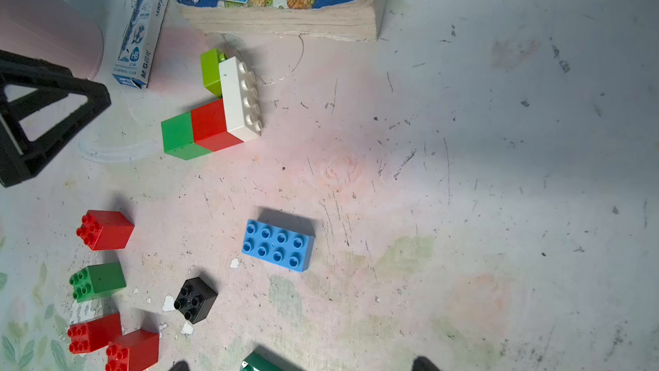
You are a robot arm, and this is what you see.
Which way, right or left, should a helper shove the lime brick at pixel (212,57), as seen by the camera, so the gap between it and the gripper shrinks?
Answer:
Right.
To tap the white brick at pixel (238,78) on the edge nearest to the gripper, which edge should the gripper aim for, left or right as seen by the camera?
Answer:
Right.
